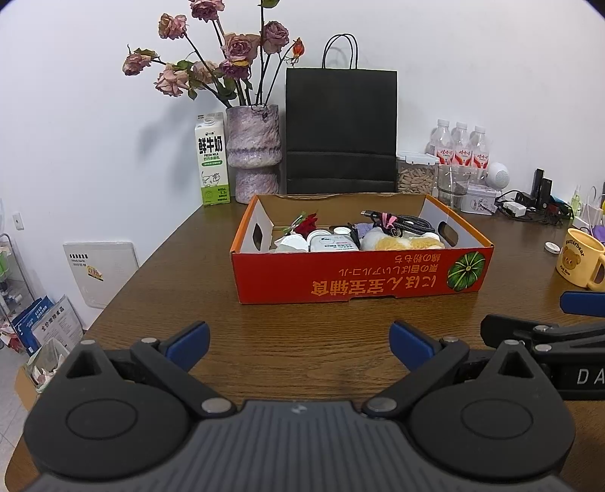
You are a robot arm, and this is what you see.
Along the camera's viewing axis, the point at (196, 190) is 0.79 metres out.
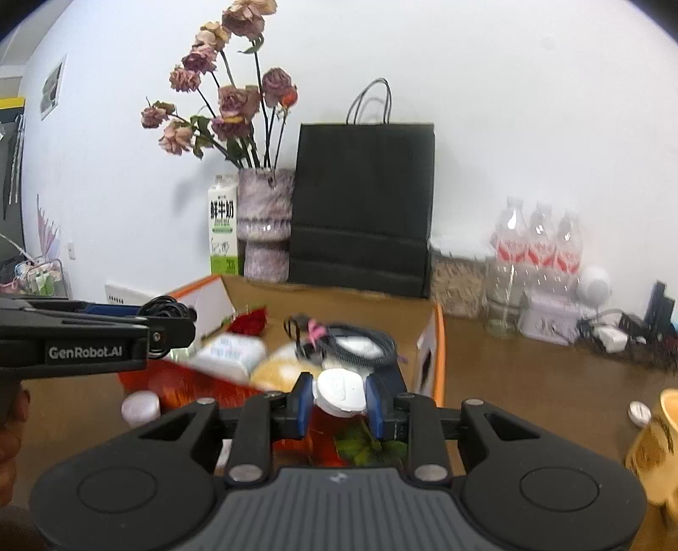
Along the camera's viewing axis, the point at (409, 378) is 0.36 metres out.
